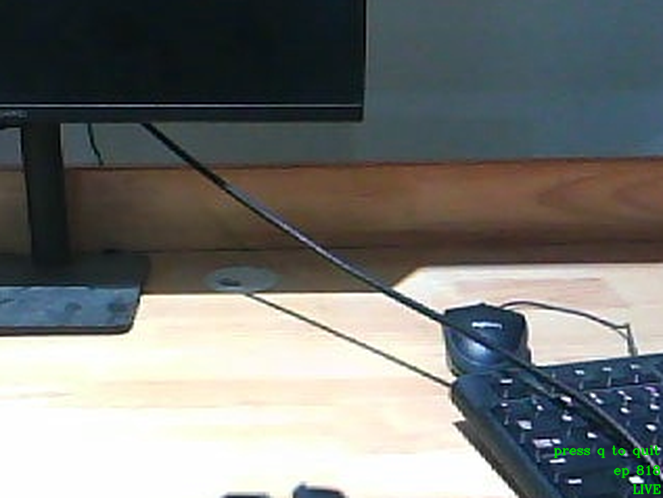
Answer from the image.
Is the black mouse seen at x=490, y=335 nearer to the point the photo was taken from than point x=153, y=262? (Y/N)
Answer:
Y
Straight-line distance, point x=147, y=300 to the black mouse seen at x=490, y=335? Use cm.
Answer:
29.5 centimetres
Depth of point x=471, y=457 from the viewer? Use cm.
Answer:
62.1 centimetres
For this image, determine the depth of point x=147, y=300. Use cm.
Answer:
85.4 centimetres
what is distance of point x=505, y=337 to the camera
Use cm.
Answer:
72.3 centimetres
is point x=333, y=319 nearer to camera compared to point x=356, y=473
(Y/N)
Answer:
N
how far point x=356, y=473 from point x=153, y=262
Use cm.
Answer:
40.5 centimetres
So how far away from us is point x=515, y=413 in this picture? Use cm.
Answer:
60.6 centimetres
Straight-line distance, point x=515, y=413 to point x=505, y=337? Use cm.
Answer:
12.2 centimetres
